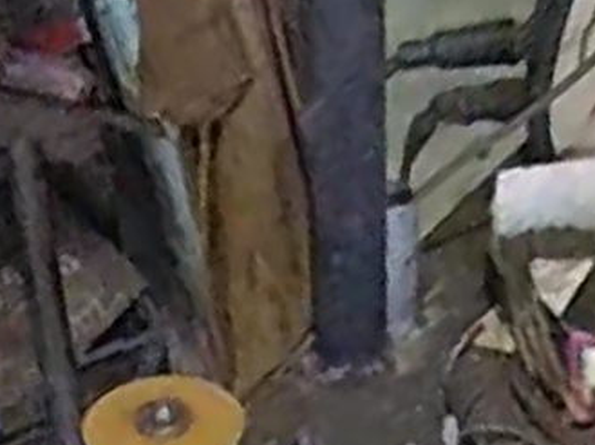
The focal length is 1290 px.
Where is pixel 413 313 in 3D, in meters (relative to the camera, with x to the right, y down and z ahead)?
(0.079, 0.063, 0.891)

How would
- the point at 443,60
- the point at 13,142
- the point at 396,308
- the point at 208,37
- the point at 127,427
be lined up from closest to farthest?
the point at 127,427, the point at 396,308, the point at 443,60, the point at 208,37, the point at 13,142

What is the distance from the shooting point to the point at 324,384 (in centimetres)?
82.8

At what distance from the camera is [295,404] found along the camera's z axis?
2.647 feet

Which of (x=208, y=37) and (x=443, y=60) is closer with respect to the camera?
(x=443, y=60)

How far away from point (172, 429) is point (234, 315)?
0.75 meters

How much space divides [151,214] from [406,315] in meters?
0.72

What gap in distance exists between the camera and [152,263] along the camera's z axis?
1584 millimetres

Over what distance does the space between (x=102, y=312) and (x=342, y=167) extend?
0.84m

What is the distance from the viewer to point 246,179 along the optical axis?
1.35m

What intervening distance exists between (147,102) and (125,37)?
74 millimetres

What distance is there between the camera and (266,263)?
1.38 meters

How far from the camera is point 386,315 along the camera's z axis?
86.6 centimetres

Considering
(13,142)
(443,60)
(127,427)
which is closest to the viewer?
(127,427)

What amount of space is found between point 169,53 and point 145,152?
248mm

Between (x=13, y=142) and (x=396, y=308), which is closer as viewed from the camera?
(x=396, y=308)

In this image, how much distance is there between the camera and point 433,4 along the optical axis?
132.9 centimetres

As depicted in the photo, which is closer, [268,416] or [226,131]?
[268,416]

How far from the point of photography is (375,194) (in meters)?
0.81

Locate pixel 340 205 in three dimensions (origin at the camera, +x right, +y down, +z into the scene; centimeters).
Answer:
(2.7, -1.1, 81.2)

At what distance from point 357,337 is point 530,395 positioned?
0.391ft

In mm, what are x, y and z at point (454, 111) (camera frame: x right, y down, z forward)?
(131, -93, 1081)

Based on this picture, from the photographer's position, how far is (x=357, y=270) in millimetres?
835
